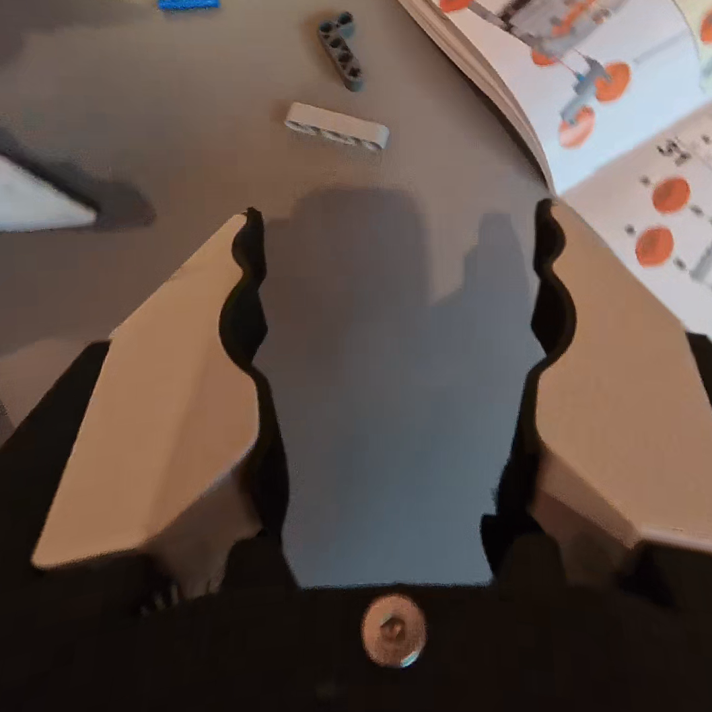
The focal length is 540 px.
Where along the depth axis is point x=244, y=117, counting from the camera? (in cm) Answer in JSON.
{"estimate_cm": 20.2}
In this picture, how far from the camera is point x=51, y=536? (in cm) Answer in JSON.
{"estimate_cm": 7.0}
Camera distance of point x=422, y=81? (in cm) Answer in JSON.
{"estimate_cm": 19.8}
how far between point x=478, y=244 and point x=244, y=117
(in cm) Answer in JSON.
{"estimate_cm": 10.3}
